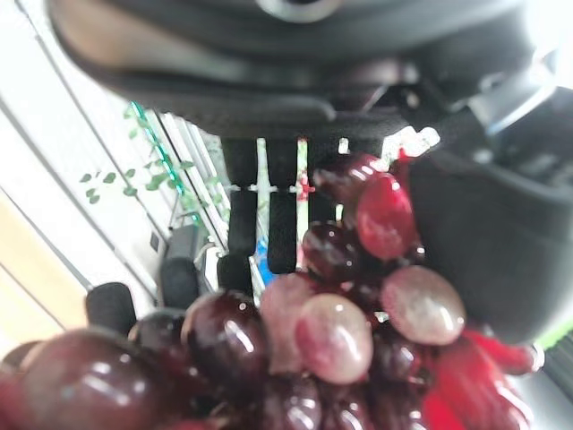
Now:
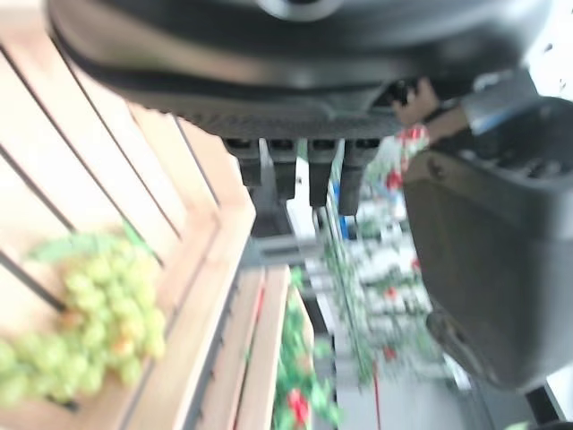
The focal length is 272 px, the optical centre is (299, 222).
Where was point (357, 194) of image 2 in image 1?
moved
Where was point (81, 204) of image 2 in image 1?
out of view
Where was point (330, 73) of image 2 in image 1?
on the gripper
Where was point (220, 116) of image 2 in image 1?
on the gripper
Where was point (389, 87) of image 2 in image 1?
on the gripper
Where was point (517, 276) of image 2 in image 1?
on the gripper
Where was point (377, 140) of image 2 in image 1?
on the gripper
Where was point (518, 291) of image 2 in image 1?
on the gripper
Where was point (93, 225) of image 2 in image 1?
out of view
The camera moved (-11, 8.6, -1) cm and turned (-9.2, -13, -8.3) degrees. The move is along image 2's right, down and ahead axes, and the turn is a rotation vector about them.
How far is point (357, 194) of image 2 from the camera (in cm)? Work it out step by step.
Same point in image 1: it moved, so can't triangulate
Depth by eye ≈ 14.1 cm
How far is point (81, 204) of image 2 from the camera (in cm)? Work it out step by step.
Same point in image 1: out of view, so can't triangulate
Depth by eye ≈ 34.0 cm
